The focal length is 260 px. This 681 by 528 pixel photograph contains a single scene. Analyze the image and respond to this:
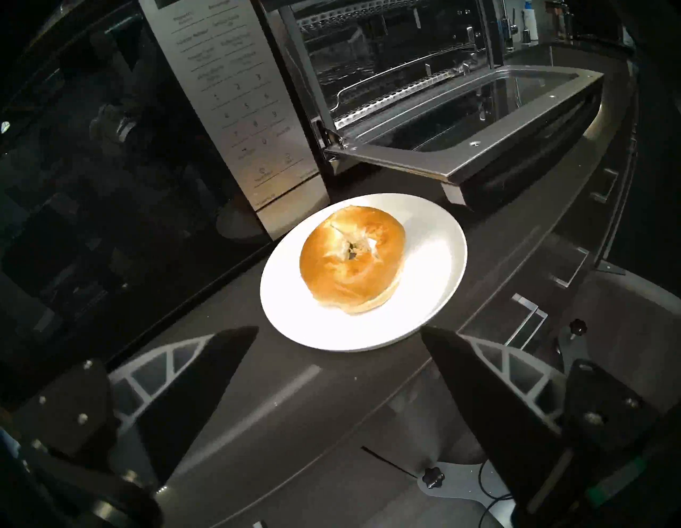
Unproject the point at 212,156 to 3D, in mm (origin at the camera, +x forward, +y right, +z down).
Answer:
(219, -113, -94)

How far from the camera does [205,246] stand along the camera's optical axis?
0.824 feet

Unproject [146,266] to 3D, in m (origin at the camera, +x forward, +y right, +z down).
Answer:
(0.226, -0.183, 0.004)

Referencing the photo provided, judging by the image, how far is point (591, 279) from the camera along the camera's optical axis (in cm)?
90.5

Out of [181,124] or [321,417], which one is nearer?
[321,417]

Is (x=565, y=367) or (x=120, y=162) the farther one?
(x=565, y=367)

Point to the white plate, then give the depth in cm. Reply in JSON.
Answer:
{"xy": [434, 265], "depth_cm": 20.9}

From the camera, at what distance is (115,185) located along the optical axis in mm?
184

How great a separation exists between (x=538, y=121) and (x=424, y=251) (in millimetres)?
154

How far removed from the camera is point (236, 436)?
0.548ft

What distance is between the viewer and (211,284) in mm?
272

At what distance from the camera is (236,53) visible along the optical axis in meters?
0.19

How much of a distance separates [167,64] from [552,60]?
158.4 cm

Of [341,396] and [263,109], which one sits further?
[263,109]

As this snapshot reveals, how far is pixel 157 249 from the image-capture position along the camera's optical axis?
0.23 m

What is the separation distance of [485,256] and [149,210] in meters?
0.29

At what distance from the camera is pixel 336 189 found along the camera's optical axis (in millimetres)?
355

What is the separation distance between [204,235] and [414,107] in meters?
0.30

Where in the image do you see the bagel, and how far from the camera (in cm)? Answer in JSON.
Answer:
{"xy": [351, 258], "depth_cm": 20.0}
